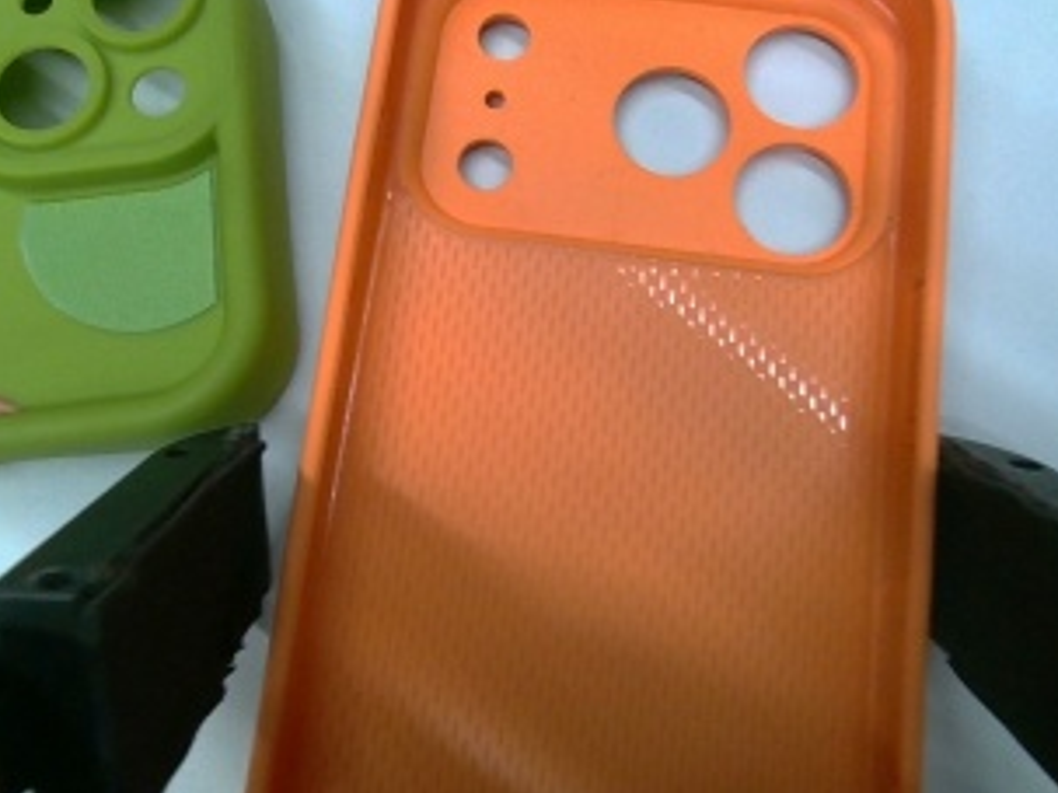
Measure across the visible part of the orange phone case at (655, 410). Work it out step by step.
True size ~ 6.8 cm
Edge pixels: (314, 397), (932, 422)
Apparent size = sqrt((932 - 314)**2 + (422 - 397)**2) = 619 px
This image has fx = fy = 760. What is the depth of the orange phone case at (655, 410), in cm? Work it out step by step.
Distance = focal length * true size / apparent size = 760 * 6.8 / 619 = 8.3 cm
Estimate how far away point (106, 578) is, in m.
0.058
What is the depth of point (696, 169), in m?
0.095
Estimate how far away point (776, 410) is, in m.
0.089
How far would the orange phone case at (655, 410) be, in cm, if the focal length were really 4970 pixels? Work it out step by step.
Distance = focal length * true size / apparent size = 4970 * 6.8 / 619 = 54.6 cm
